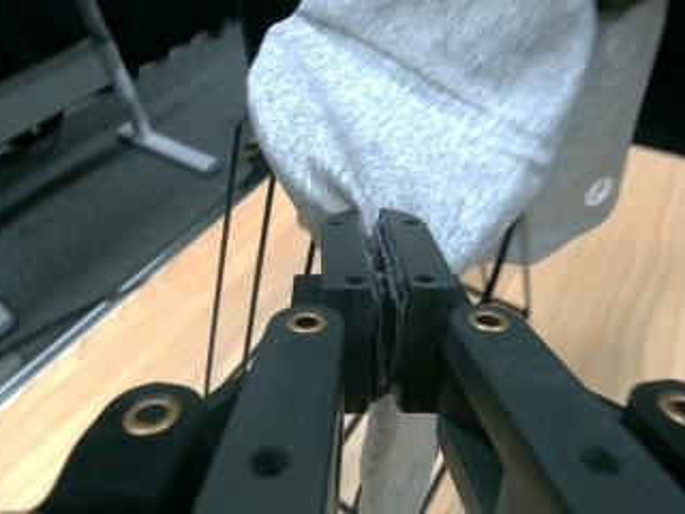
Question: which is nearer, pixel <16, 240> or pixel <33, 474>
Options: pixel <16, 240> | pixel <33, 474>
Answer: pixel <33, 474>

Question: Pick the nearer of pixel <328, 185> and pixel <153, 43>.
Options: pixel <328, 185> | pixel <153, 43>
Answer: pixel <328, 185>

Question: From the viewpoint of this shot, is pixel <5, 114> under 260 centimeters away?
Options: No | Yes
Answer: Yes

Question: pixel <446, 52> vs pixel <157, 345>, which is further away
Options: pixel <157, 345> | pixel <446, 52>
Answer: pixel <157, 345>

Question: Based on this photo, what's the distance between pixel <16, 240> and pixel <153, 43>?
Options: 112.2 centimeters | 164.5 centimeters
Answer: 112.2 centimeters

